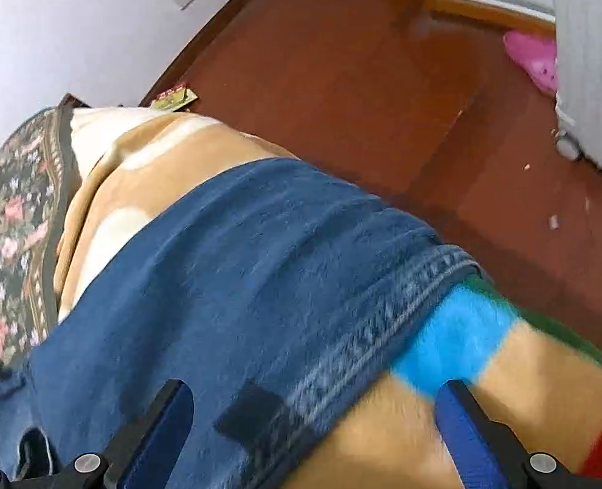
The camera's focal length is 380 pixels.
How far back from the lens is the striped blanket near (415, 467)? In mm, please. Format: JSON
{"answer_mm": 94}
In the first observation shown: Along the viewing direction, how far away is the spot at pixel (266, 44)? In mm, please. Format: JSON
{"answer_mm": 1221}
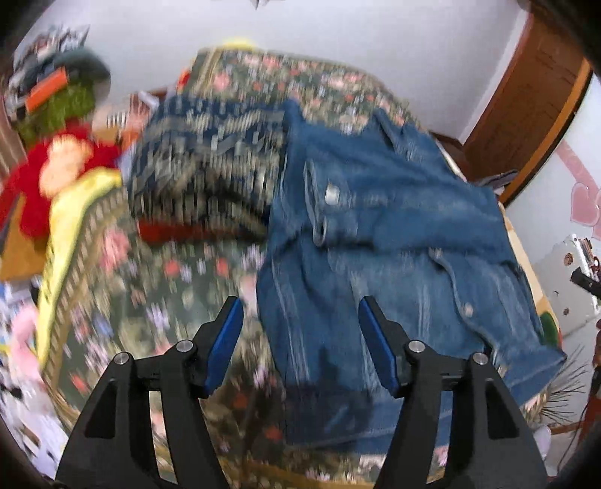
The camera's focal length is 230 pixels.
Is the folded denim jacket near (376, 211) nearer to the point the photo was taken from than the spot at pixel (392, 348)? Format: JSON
{"answer": false}
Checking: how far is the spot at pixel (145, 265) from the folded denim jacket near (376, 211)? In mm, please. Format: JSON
{"answer_mm": 290}
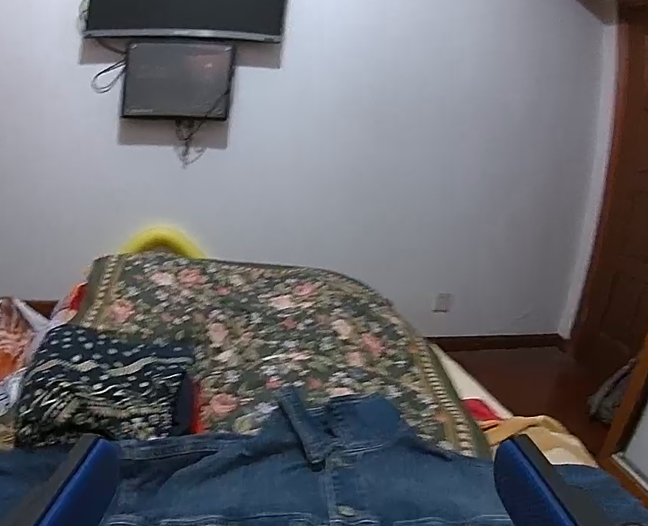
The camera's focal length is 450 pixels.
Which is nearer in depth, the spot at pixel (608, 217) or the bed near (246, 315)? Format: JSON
{"answer": "bed near (246, 315)"}
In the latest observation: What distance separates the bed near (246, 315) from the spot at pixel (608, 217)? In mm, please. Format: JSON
{"answer_mm": 1987}
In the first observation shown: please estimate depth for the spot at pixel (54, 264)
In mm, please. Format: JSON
{"answer_mm": 305}
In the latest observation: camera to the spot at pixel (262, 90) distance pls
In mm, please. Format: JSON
{"answer_mm": 1600}
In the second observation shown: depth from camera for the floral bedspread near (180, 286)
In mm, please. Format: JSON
{"answer_mm": 224}
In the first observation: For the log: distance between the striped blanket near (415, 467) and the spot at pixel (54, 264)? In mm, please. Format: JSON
{"answer_mm": 348}
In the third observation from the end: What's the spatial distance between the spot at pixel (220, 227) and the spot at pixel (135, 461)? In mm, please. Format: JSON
{"answer_mm": 130}
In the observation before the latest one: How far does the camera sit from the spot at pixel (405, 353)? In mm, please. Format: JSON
{"answer_mm": 70}
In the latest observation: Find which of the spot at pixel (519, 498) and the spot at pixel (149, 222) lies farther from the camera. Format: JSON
{"answer": "spot at pixel (149, 222)"}
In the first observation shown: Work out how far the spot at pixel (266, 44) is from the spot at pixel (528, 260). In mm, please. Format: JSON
{"answer_mm": 1121}
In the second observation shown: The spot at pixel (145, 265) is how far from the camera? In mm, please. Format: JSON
{"answer_mm": 225}
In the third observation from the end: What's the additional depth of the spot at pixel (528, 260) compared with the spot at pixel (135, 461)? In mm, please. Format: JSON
{"answer_mm": 498}
